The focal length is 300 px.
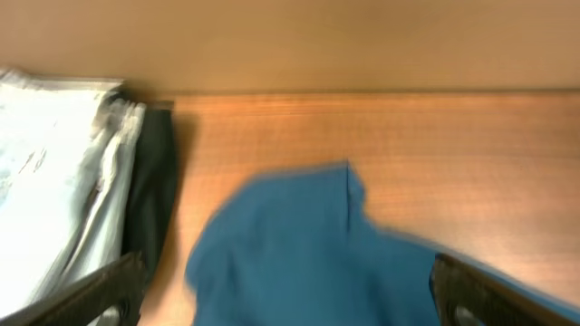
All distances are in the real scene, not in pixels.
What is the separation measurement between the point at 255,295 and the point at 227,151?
173mm

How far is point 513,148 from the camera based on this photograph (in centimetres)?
41.1

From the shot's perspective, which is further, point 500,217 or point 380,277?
point 500,217

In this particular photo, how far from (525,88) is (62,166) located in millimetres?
602

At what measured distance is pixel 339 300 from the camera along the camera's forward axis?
32.6cm

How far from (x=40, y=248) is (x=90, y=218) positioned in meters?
0.040

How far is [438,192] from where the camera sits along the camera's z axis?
0.379 metres

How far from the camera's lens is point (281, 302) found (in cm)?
32.0

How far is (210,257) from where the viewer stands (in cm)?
33.1

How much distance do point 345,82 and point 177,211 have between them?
0.269 meters

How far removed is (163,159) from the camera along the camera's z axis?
0.322m

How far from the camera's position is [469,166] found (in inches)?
15.58

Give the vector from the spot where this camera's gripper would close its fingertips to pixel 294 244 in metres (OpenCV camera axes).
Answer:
(0.007, 0.061, 0.248)

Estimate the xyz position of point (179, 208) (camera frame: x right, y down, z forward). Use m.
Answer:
(-0.130, 0.053, 0.346)

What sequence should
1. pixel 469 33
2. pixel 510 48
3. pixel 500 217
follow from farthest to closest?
pixel 500 217 → pixel 510 48 → pixel 469 33

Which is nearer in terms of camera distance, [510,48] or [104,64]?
[104,64]

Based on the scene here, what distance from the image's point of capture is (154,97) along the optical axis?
38.8 cm

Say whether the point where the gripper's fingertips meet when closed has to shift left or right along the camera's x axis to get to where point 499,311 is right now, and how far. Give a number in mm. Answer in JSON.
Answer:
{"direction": "right", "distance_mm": 48}

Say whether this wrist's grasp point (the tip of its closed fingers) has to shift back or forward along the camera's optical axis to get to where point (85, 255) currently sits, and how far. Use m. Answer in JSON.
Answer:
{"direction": "forward", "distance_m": 0.164}

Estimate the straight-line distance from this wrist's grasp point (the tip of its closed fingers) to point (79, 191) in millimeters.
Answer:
247

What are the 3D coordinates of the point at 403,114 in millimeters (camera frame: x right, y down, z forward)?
(160, -69, 414)

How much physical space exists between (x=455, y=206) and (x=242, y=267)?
10.87 inches

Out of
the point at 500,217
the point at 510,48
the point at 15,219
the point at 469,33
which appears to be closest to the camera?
the point at 15,219

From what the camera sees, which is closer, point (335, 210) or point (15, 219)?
point (15, 219)

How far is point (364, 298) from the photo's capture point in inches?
12.94

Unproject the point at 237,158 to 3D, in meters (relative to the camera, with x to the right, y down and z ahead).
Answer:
(-0.066, -0.007, 0.373)

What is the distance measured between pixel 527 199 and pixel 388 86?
0.238m
